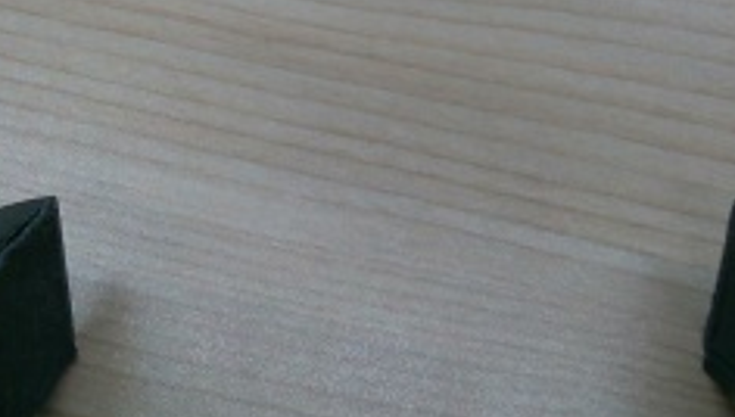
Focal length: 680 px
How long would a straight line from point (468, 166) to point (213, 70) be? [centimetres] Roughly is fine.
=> Around 5cm.
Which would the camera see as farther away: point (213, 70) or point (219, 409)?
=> Point (213, 70).
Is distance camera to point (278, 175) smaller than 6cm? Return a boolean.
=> False
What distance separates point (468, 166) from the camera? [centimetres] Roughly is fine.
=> Around 11cm.
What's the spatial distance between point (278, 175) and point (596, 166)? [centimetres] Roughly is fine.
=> Around 5cm.
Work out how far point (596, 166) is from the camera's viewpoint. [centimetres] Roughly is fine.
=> Around 11cm.
